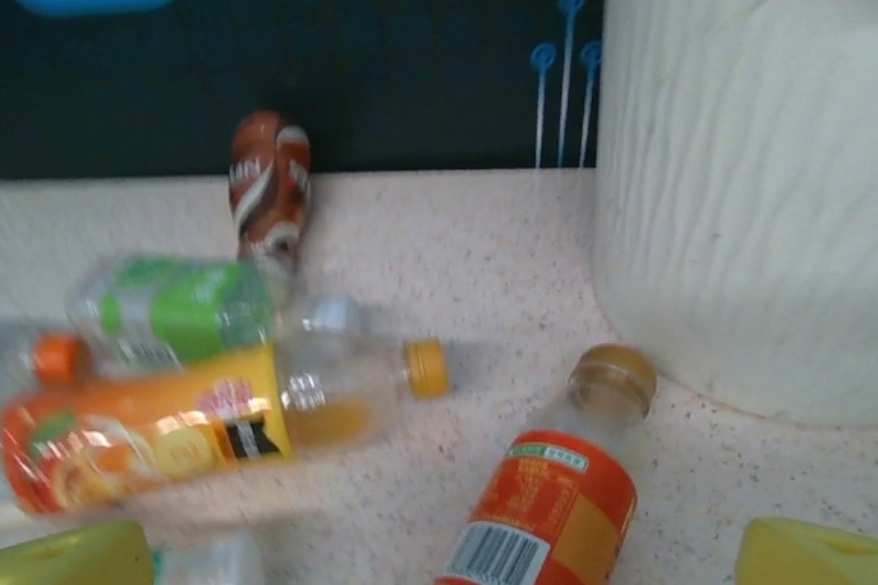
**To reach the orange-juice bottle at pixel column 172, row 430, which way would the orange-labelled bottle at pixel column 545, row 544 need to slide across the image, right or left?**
Left.

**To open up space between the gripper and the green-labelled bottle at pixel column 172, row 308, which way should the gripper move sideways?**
Right.

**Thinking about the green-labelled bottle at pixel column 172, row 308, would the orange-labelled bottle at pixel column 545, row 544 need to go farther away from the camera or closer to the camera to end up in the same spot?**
Farther.

